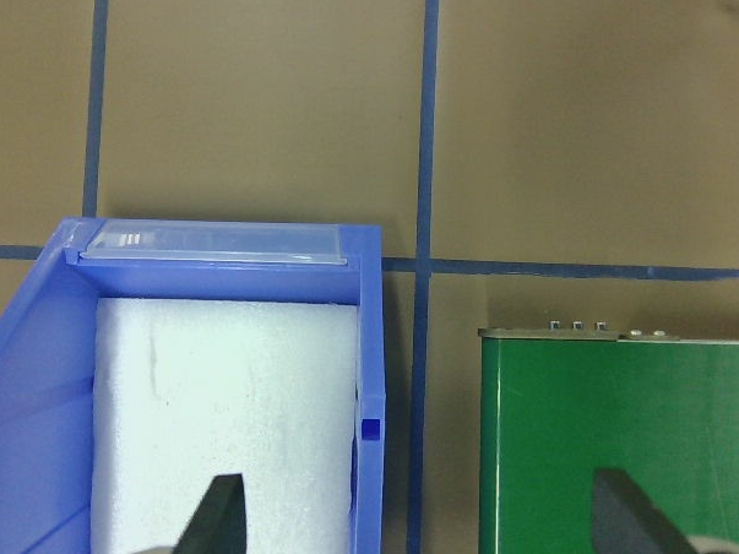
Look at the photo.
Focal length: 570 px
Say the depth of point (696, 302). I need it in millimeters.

Roughly 414 millimeters from the viewpoint.

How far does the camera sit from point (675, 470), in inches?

Around 13.5 inches.

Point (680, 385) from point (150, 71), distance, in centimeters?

About 41.3 centimeters.

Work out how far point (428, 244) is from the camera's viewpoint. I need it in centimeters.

Somewhere near 41.1 centimeters.

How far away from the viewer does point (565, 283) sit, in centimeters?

Point (565, 283) sits about 41.2 centimeters away.

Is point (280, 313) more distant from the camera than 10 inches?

Yep.

